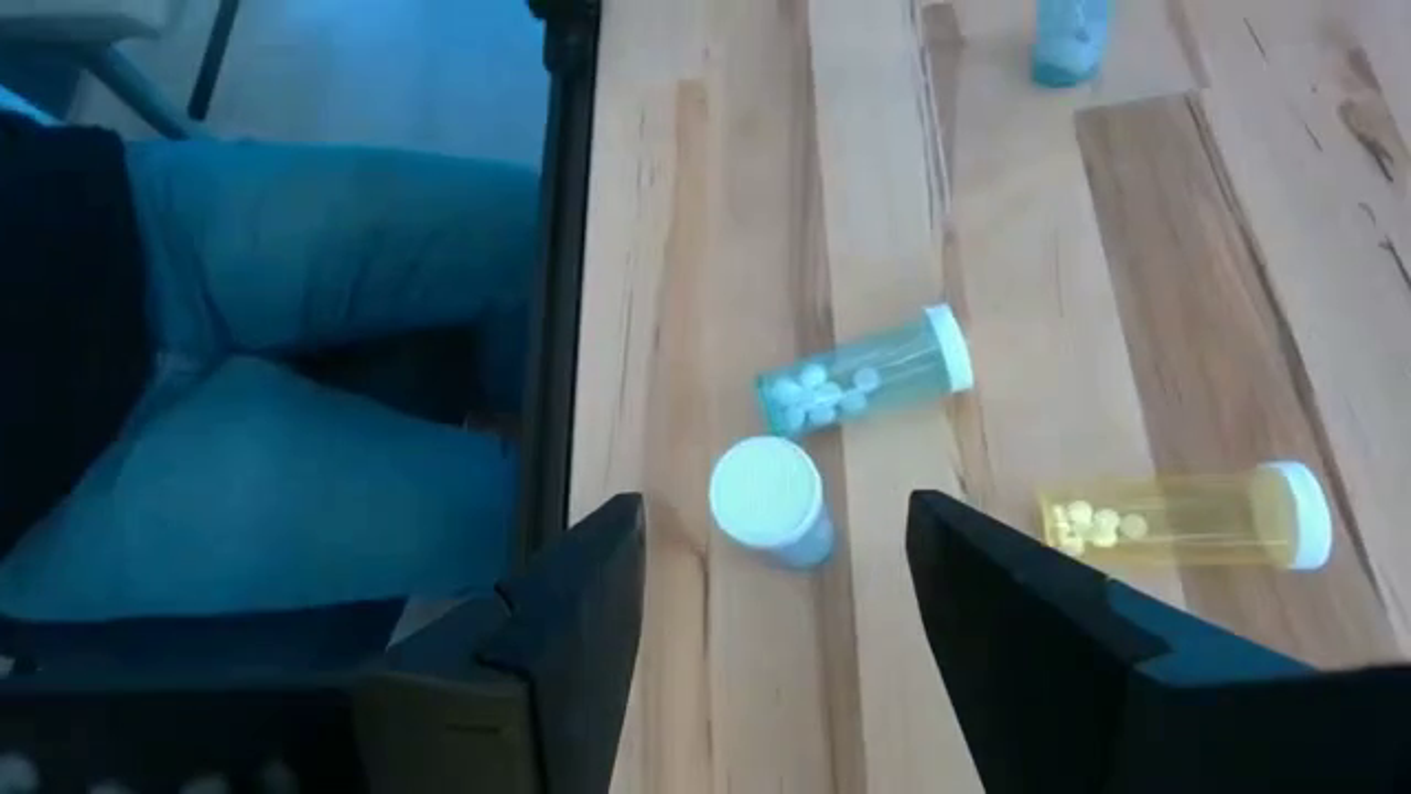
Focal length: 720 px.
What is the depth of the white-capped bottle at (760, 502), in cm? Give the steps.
True size ≈ 2.7 cm
Edges: (711, 502), (825, 502)
Size in the image = 825 - 711 = 114 px
Distance = focal length · true size / size in the image = 720 · 2.7 / 114 = 17.1 cm
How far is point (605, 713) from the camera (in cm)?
8.2
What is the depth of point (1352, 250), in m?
0.21
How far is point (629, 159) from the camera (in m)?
0.29
